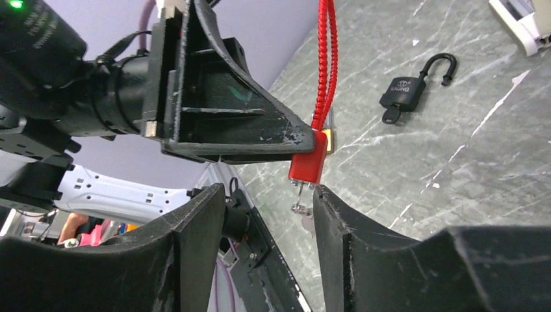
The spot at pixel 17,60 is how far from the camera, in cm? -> 16.5 centimetres
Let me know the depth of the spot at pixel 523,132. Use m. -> 0.320 metres
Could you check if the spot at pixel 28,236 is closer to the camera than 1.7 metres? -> Yes
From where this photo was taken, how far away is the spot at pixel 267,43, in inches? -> 28.8 inches
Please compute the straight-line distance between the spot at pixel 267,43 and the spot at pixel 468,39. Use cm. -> 46.3 centimetres
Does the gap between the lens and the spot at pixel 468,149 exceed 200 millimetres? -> Yes
